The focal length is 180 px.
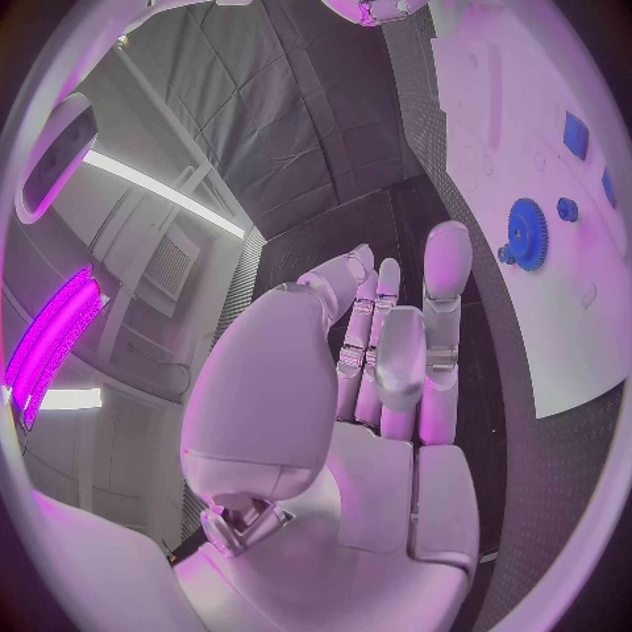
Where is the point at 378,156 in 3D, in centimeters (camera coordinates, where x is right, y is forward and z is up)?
(33.3, 82.0, 72.5)

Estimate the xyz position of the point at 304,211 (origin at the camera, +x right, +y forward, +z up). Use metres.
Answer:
(-0.103, 1.185, 0.602)

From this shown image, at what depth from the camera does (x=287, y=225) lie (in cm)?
130.6

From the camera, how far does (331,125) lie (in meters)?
0.74

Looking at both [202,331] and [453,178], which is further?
[202,331]

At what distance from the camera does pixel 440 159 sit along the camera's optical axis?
273 millimetres

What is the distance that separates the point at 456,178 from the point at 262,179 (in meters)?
1.13

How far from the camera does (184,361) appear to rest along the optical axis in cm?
125.9

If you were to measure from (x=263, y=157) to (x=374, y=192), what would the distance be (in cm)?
70.6

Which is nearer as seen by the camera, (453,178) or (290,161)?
(453,178)

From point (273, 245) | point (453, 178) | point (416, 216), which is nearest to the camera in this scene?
point (453, 178)

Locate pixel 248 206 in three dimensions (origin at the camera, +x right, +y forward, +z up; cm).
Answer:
(-53.1, 117.8, 66.3)

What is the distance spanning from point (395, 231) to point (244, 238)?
5.046 ft

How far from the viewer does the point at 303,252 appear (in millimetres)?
1110

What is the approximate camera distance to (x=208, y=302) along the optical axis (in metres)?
1.58

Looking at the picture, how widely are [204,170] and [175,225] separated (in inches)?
23.99

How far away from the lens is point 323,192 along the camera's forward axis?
3.474 feet

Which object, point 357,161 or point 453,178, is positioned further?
point 357,161

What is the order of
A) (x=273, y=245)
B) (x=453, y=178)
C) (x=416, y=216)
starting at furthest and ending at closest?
(x=273, y=245), (x=416, y=216), (x=453, y=178)

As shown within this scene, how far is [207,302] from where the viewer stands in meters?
1.57

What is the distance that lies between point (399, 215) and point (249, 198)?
1.01 m

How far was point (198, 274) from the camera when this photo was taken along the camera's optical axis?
62.42 inches

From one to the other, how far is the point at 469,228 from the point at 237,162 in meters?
1.24
